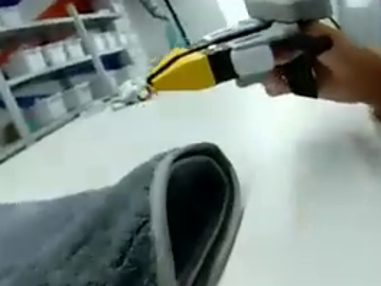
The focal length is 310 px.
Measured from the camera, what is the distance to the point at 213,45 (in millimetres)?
262

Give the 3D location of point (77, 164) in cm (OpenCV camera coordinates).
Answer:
(-21.8, 3.8, 56.2)

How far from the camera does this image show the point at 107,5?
4.830m

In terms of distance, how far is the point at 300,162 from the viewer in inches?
11.83

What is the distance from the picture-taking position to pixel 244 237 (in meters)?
0.211

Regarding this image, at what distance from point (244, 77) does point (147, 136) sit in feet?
1.211

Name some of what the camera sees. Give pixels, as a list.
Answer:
- grey towel [87, 256]

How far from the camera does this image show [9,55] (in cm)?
308.2

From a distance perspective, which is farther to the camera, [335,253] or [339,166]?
[339,166]

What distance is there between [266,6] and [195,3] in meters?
6.498

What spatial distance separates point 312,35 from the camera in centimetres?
22.1

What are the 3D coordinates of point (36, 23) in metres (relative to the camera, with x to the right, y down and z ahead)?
(-1.561, -1.411, 2.920)

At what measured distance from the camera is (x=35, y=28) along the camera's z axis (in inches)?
117.41

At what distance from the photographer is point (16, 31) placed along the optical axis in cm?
270.8

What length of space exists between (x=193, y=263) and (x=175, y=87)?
12.6cm

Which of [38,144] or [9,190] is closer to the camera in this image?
[9,190]

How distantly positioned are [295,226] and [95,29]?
5.231 meters

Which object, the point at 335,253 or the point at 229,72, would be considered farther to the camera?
the point at 229,72
